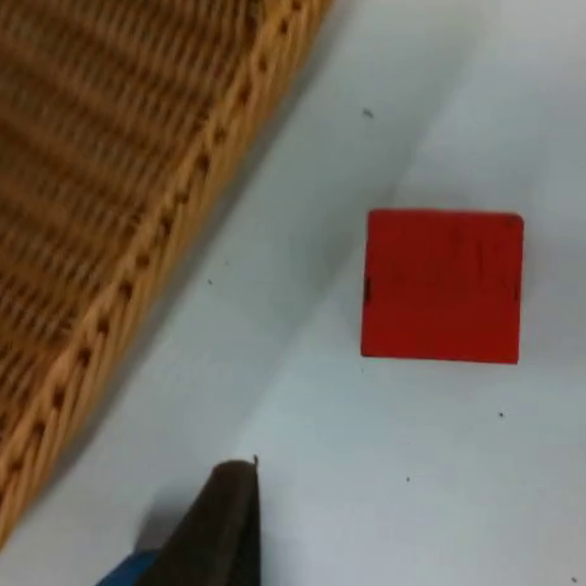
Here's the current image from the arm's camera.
### For a two-finger grasp, how wide is the red cube (centimetres)? Round it.
About 5 centimetres across.

### Tell me how far into the scene the wicker basket sits, measured from the camera. [centimetres] Round it.
I'd estimate 30 centimetres.

### distance camera the red cube
[centimetres] Round it.
24 centimetres from the camera.

